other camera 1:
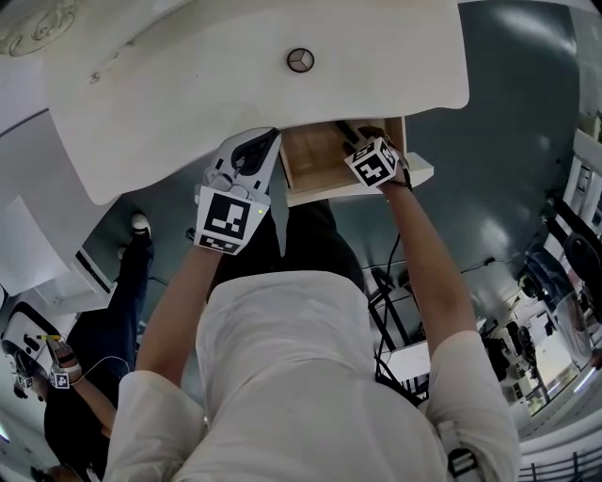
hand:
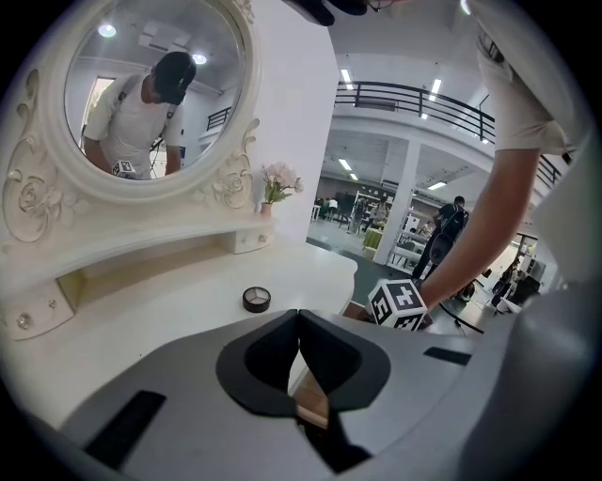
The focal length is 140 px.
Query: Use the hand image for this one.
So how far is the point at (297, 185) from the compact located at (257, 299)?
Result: 0.43 m
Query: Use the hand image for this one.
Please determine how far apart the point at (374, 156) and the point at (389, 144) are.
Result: 0.79 m
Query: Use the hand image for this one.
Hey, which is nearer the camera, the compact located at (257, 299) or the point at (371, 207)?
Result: the compact located at (257, 299)
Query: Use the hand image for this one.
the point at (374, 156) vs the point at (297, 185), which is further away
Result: the point at (374, 156)
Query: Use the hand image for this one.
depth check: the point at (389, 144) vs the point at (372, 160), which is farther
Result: the point at (372, 160)
